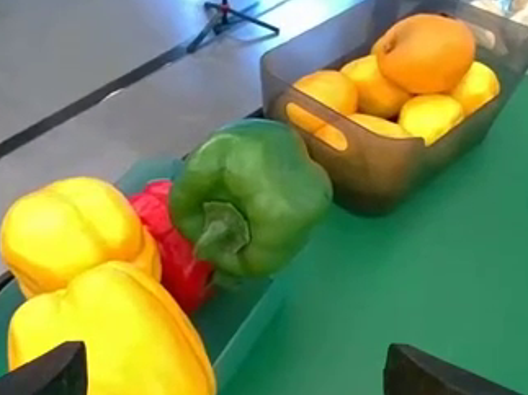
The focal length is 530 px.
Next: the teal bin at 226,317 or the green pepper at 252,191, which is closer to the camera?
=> green pepper
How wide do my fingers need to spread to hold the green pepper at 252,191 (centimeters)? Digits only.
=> 7.2
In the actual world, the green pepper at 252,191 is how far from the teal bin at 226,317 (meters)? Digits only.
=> 0.118
